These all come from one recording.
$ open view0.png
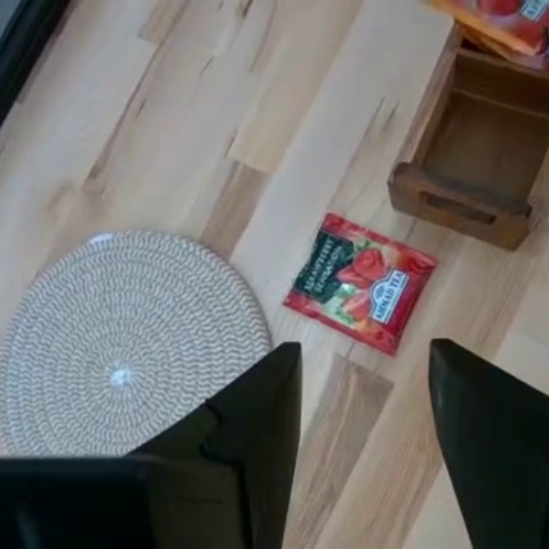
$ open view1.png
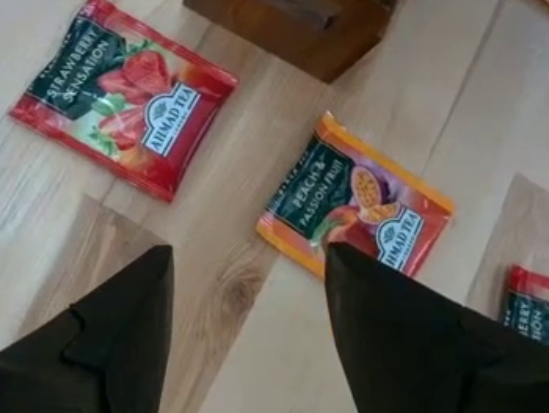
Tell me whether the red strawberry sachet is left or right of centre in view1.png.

left

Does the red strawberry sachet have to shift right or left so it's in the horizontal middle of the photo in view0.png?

left

